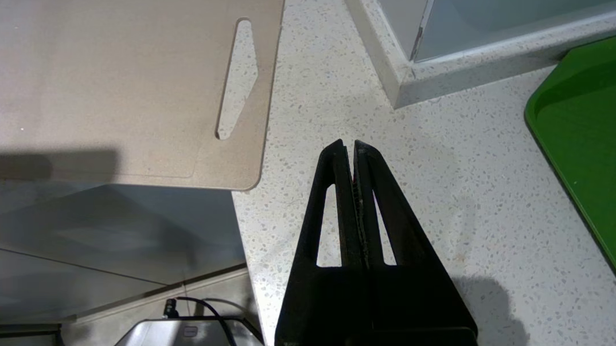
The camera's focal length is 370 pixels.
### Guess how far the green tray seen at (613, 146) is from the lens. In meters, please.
0.341 meters

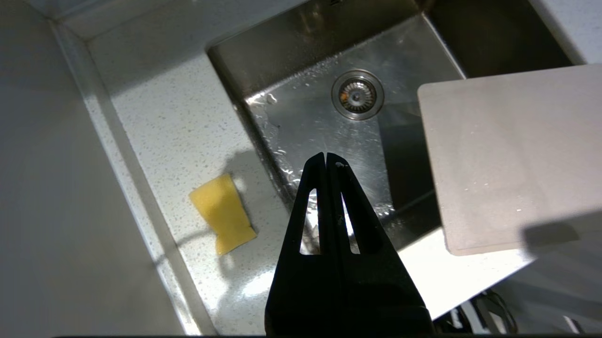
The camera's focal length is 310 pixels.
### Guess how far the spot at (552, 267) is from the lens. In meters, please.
0.744 meters

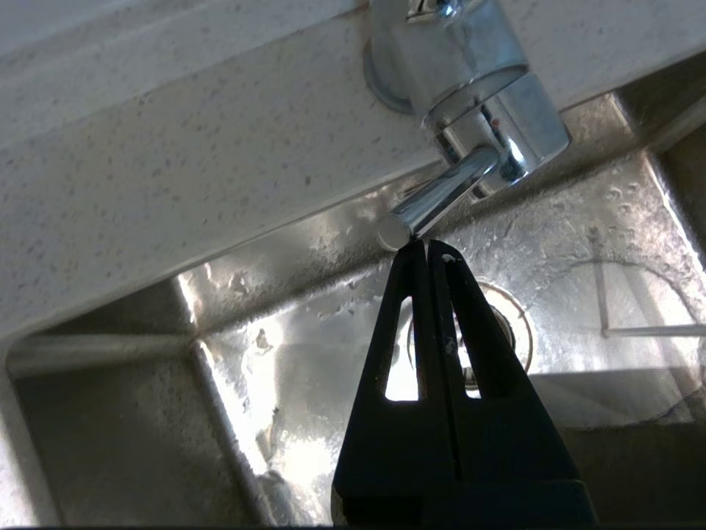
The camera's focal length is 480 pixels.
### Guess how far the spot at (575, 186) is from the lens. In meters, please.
0.440 meters

